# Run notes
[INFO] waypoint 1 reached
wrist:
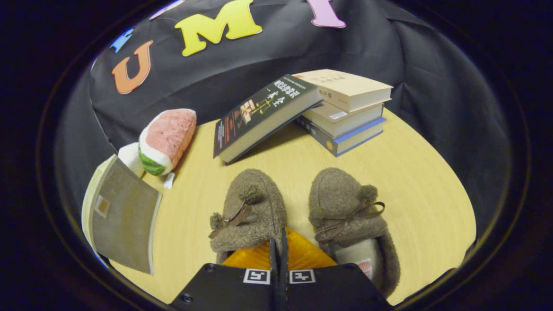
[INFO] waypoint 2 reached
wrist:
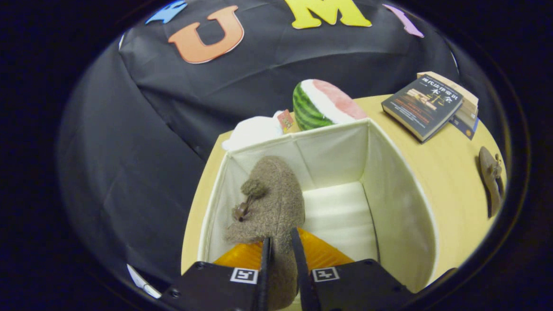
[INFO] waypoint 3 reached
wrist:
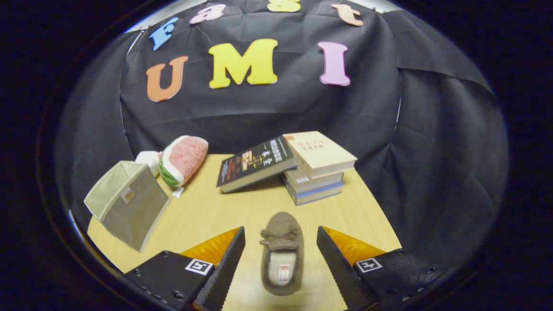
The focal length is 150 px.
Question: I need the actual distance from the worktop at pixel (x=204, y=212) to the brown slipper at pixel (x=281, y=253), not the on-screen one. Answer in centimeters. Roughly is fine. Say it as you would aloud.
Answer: twenty-seven centimetres

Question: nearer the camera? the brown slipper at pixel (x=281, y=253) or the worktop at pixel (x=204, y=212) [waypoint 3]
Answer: the brown slipper

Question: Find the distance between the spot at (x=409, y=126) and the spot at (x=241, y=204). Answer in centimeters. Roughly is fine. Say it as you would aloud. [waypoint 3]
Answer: ninety-five centimetres

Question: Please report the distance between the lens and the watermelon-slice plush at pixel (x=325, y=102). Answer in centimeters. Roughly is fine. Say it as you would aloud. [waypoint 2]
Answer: twenty-seven centimetres

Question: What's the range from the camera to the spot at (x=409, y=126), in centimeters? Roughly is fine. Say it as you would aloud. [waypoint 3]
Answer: sixty centimetres

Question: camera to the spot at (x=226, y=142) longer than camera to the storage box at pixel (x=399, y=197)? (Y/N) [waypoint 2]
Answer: Y

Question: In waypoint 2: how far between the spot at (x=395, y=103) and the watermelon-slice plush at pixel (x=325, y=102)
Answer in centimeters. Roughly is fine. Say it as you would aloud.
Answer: twenty-six centimetres

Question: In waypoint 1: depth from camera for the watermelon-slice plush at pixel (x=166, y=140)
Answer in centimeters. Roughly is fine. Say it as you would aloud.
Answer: thirty-three centimetres

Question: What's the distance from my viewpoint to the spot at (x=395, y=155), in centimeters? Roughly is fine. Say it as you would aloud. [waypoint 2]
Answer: eleven centimetres

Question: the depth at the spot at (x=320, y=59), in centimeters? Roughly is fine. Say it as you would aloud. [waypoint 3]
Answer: sixty centimetres

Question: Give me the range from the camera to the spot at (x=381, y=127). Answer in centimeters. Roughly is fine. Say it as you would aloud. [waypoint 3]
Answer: seventy-six centimetres

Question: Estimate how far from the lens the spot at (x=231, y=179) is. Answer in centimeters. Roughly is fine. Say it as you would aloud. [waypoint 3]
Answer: forty-five centimetres

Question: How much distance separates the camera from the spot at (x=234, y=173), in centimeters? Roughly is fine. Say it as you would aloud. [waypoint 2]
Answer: nineteen centimetres

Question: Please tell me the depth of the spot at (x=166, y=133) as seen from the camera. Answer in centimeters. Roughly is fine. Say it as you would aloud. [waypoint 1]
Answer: thirty-four centimetres

